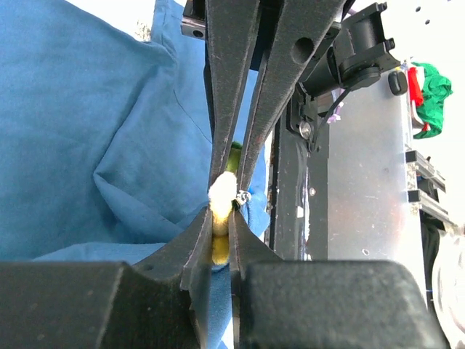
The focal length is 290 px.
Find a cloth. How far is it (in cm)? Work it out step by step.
Position in the image: (438, 86)
Edges: (432, 65), (433, 136)
Span in pixels = √((433 − 432)² + (136 − 65)²) = 71 px
Physical span ≈ 24.9 cm
Distance = focal length × physical span ÷ span in pixels = 290 × 24.9 ÷ 71 = 101.7 cm
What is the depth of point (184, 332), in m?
0.070
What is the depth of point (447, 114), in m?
1.129
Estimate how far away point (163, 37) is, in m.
0.293
